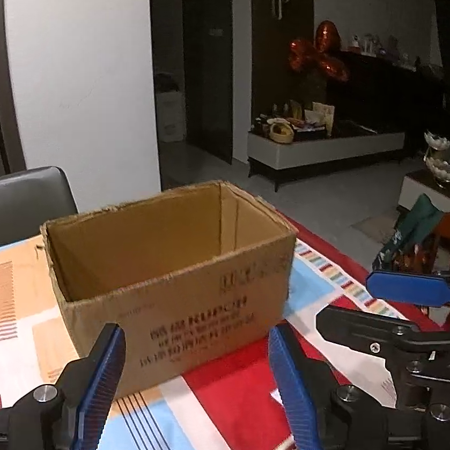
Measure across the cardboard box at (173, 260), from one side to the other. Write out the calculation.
Physical size: about 20.0 cm
Edge pixels: (157, 195), (200, 363)
Size in the image = sqrt((200 - 157)^2 + (363 - 195)^2) = 173 px
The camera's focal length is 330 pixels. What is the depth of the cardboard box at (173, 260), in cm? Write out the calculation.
Depth = focal length * physical size / size in the image = 330 * 20.0 / 173 = 38.2 cm
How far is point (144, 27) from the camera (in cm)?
113.1
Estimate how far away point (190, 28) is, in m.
2.846
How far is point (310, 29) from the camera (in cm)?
221.6
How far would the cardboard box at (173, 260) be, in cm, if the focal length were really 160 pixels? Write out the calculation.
Depth = focal length * physical size / size in the image = 160 * 20.0 / 173 = 18.5 cm
